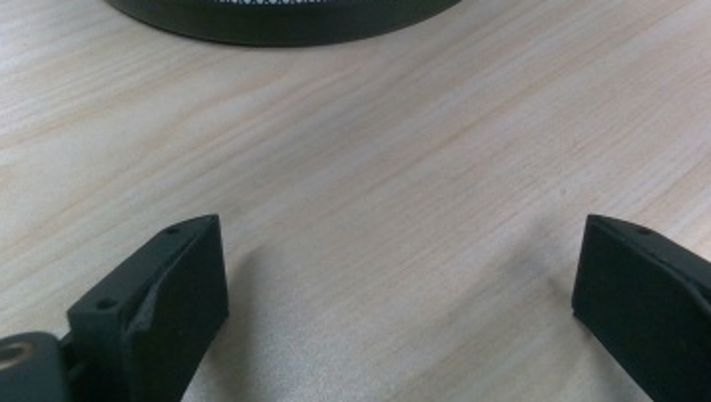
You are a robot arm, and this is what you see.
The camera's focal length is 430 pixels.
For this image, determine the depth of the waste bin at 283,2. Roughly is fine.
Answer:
136 mm.
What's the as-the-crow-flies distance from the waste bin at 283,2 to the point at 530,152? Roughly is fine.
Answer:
88 mm.
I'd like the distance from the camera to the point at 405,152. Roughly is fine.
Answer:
124 mm.
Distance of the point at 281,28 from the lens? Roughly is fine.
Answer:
143 mm.
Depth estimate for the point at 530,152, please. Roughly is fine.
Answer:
124 mm.
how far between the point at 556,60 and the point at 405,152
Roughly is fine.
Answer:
63 mm.
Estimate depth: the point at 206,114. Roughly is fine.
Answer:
131 mm.
